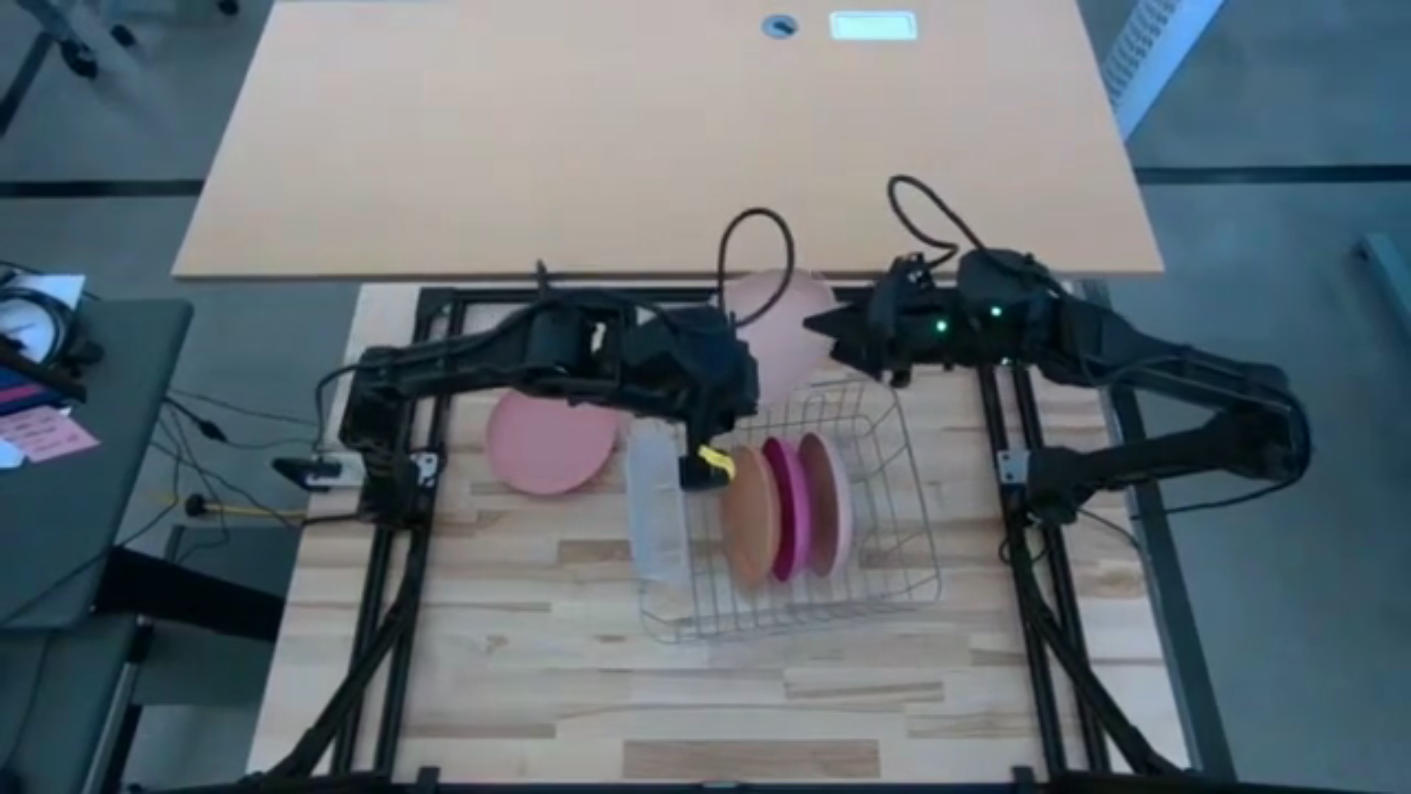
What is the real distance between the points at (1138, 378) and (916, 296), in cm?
21.6
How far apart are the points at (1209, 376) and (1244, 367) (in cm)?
4.0
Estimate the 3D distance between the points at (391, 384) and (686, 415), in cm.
26.1
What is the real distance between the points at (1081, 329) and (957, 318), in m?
0.107
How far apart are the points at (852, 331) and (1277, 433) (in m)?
0.409
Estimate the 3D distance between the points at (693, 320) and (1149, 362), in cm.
42.5
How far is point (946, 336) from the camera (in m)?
0.675
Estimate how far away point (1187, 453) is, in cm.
76.7
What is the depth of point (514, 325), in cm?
56.9
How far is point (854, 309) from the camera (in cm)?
69.0
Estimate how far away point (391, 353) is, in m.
0.620
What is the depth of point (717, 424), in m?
0.665
